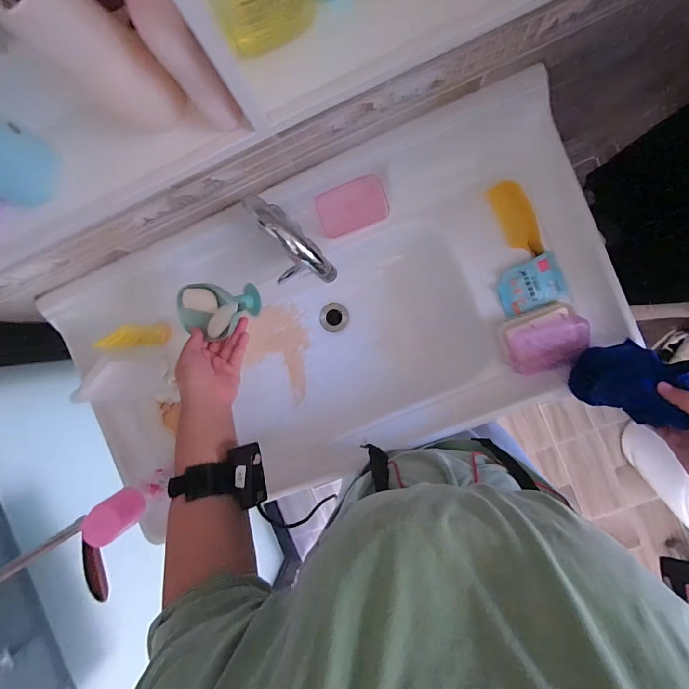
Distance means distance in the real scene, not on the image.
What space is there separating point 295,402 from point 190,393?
1.033 ft

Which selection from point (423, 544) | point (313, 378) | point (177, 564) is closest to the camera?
point (423, 544)

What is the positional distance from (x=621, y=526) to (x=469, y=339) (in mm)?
1259

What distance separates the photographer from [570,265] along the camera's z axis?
0.59 m

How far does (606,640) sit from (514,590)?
0.162 ft

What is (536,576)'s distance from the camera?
0.24 m

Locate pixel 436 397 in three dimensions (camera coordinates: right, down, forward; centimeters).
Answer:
(17.6, 10.1, 71.1)

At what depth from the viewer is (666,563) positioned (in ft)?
1.24

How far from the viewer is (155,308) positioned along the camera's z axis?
0.70 m

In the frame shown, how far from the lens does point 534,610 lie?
0.23 metres

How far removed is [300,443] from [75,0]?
660 millimetres

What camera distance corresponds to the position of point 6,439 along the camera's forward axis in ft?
2.00

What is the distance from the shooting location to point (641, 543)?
1354mm

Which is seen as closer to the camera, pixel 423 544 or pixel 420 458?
pixel 423 544

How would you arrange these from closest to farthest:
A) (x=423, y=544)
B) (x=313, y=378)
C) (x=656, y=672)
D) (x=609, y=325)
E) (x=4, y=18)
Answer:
(x=4, y=18) → (x=656, y=672) → (x=423, y=544) → (x=609, y=325) → (x=313, y=378)

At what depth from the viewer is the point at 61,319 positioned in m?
0.64

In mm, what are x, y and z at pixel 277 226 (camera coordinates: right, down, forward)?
(-71, -127, 396)

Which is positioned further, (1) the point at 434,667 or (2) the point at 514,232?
(2) the point at 514,232

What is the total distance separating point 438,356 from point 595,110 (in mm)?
653

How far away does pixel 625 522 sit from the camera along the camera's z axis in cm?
136.8

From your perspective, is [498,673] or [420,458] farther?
[420,458]

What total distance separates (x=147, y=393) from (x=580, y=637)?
0.65 meters

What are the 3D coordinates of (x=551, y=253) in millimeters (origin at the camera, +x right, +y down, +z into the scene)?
(333, -147, 596)
